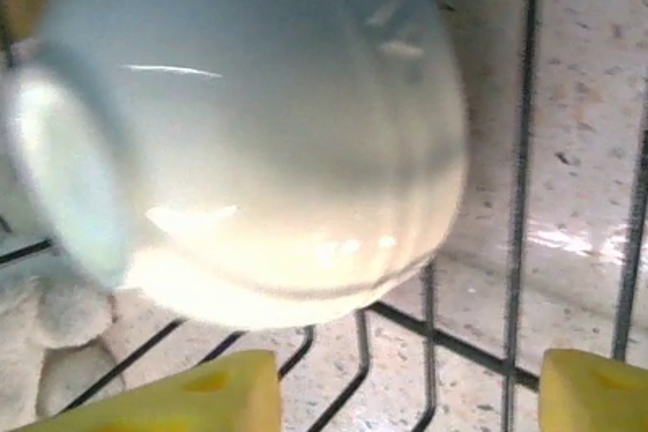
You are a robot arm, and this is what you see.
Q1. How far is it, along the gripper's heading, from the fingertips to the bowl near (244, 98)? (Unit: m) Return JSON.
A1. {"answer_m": 0.035}

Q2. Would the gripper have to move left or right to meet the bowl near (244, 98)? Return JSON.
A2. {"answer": "left"}

